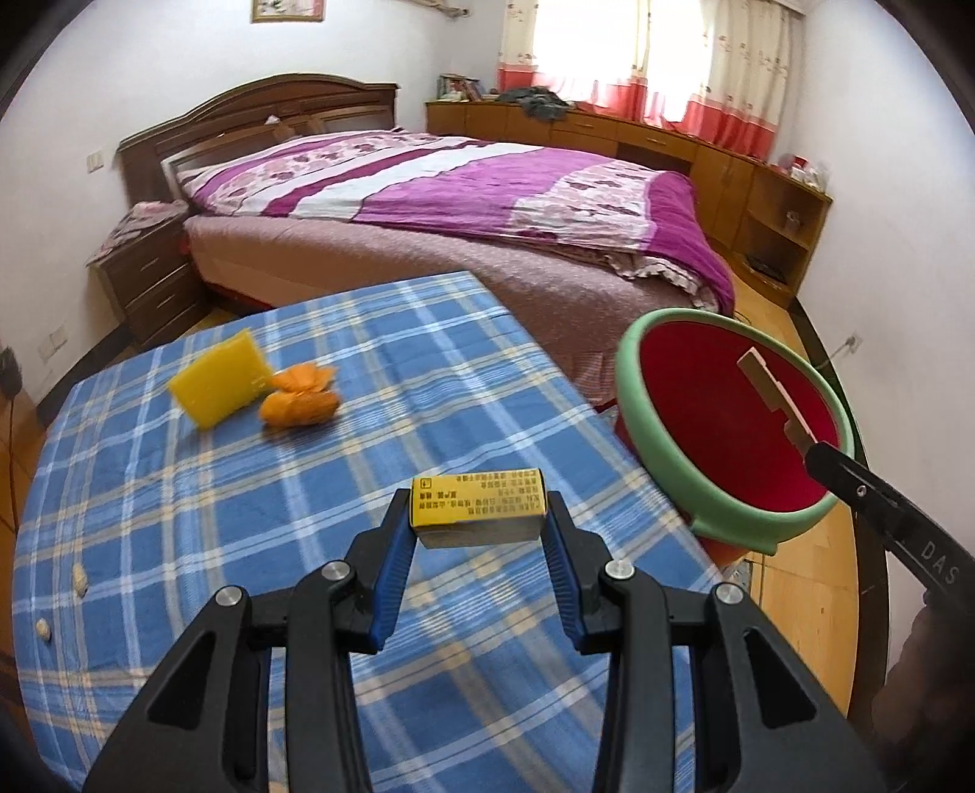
**Estimate how far from the lens the blue plaid cloth at [479, 695] is. Measure in m.**
approx. 0.140 meters

**Report the longest visible dimension of the small yellow box at [485, 507]. Measure in m.**
approx. 0.040 meters

